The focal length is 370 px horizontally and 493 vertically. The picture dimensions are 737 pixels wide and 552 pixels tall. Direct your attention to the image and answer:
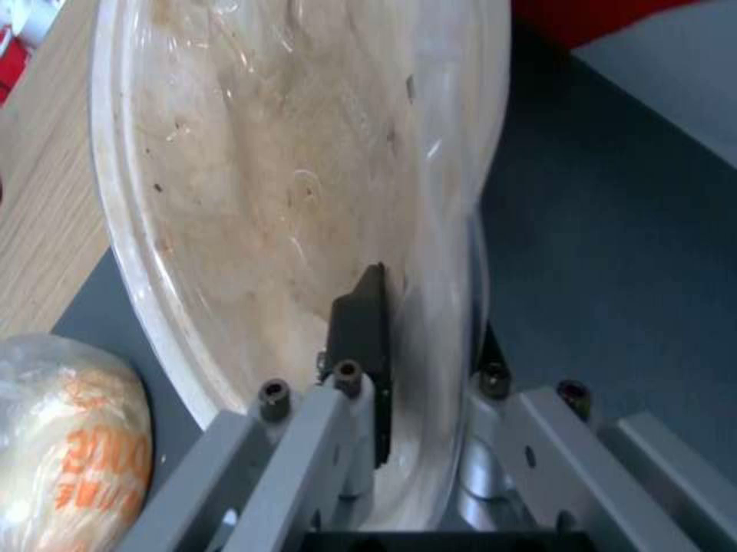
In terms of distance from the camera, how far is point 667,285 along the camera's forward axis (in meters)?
0.113

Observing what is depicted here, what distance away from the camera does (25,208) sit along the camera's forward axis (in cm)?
30.3

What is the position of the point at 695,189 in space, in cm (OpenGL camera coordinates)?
(10.1, 2.1, -11.5)

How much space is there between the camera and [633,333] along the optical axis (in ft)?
0.374

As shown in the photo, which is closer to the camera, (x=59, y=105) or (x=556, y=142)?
(x=556, y=142)

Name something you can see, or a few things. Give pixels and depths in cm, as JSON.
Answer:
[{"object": "bowl", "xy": [253, 176], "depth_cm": 17.2}, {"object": "small food bag", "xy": [69, 445], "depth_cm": 16.4}]

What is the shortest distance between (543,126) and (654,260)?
0.050m

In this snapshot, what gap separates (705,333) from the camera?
10.7cm

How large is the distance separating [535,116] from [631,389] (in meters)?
0.078

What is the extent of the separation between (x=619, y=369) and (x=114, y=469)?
211 millimetres

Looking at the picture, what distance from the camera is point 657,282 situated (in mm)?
114

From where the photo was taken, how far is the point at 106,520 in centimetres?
16.9

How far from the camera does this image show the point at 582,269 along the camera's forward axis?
0.123 metres

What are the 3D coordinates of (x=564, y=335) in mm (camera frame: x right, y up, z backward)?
(64, -14, -122)

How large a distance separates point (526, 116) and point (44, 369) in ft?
0.743

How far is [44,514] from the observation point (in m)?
0.158

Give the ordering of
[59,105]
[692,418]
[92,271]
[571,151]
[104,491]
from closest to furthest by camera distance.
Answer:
[692,418], [571,151], [104,491], [92,271], [59,105]
